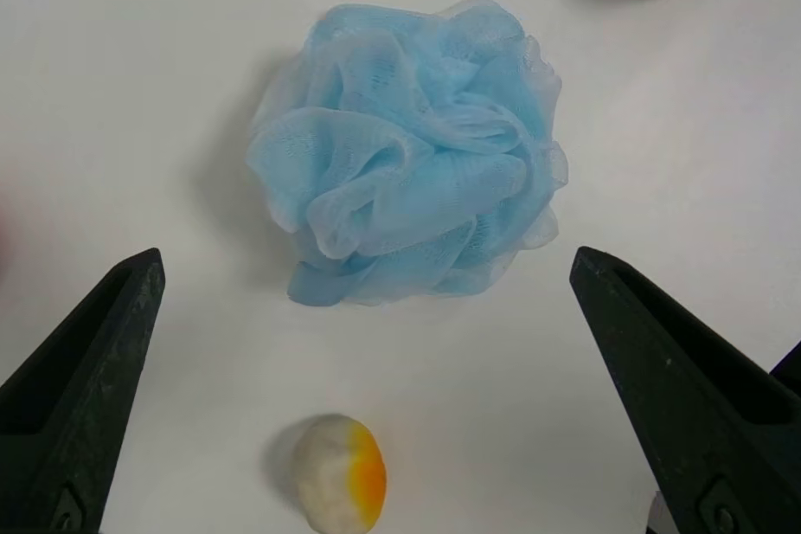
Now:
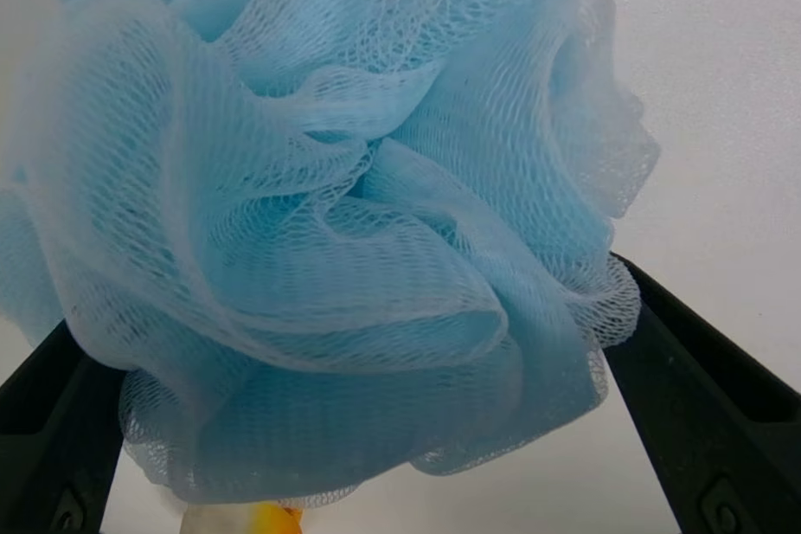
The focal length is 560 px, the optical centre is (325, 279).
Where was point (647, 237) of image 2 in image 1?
[585, 207]
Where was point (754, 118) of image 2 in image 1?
[621, 134]
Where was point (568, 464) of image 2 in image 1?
[579, 394]
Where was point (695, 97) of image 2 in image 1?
[587, 125]
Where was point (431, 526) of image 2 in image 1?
[486, 476]
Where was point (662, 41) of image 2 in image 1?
[563, 99]
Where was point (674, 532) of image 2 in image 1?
hidden
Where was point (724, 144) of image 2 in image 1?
[610, 149]
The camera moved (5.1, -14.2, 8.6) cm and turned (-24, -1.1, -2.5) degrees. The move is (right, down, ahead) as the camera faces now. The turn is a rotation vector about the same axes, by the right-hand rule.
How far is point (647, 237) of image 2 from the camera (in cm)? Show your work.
Same point in image 1: (585, 207)
Lens distortion: small
Corrected for the turn = (585, 207) rotated by (24, 1.1, 2.5) degrees = (649, -49)
Disparity in y = -49 - 237 = -286 px
Pixels from centre = -49 - 279 = -328 px
Depth = (focal length × move down - pixels from centre × move ahead) / disparity = (560 × (-14.2) - (-328) × 8.6) / (-286) = (-7952 - (-2820.8)) / (-286) = -5131.2 / (-286) = 17.9 cm
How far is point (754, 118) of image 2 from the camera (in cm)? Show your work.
Same point in image 1: (621, 134)
Lens distortion: small
Corrected for the turn = (621, 134) rotated by (24, 1.1, 2.5) degrees = (719, -152)
Disparity in y = -152 - 118 = -270 px
Pixels from centre = -152 - 279 = -431 px
Depth = (focal length × move down - pixels from centre × move ahead) / disparity = (560 × (-14.2) - (-431) × 8.6) / (-270) = (-7952 - (-3706.6)) / (-270) = -4245.4 / (-270) = 15.7 cm
